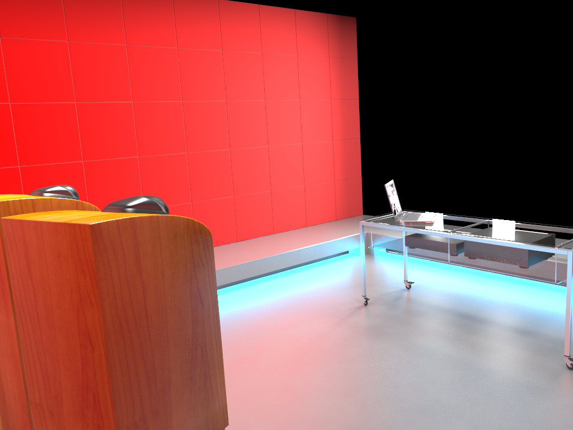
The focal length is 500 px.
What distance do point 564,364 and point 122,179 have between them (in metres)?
3.72

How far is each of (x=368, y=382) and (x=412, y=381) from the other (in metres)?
0.24

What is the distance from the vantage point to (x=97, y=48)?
14.1 feet

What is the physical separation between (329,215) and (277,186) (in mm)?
913

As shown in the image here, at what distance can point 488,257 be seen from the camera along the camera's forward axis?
322 cm

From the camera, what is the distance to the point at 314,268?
5.09 meters

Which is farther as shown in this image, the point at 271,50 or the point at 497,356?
the point at 271,50

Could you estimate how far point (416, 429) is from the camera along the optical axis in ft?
7.57

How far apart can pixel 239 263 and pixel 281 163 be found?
1.63m

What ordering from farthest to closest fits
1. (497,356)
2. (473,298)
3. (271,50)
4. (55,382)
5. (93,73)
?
(271,50) > (93,73) > (473,298) > (497,356) > (55,382)

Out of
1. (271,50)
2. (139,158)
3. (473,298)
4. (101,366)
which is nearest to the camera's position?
(101,366)

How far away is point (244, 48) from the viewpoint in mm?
5219

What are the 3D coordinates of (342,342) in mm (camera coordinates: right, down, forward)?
(372, 846, 3282)

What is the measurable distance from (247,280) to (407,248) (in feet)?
5.60

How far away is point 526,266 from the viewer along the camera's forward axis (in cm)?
303

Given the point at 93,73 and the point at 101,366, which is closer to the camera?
the point at 101,366

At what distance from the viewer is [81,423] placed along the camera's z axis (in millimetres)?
703

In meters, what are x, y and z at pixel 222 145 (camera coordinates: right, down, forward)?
(-0.67, -0.73, 5.16)

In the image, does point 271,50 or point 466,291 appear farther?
point 271,50

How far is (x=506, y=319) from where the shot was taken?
11.5 feet

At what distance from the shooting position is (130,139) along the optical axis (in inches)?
179

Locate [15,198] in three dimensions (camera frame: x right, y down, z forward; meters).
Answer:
(-0.58, -0.04, 1.06)

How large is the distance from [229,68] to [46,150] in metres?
1.99
